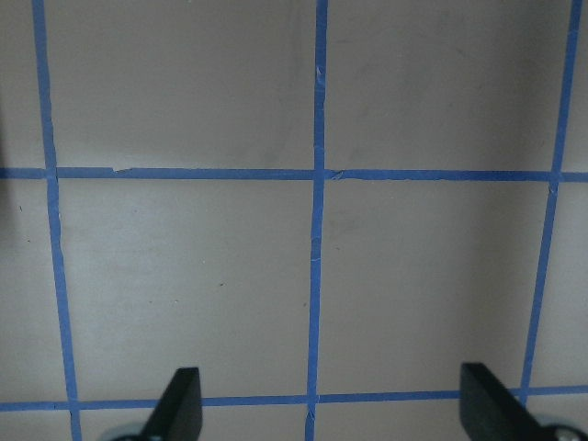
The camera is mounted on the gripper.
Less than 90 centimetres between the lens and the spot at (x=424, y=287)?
Yep
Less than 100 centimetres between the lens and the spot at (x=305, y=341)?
Yep
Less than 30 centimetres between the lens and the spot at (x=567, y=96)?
Nope
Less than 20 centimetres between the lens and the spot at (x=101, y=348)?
Nope
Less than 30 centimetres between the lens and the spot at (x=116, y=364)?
Nope
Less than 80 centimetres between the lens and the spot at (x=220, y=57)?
Yep
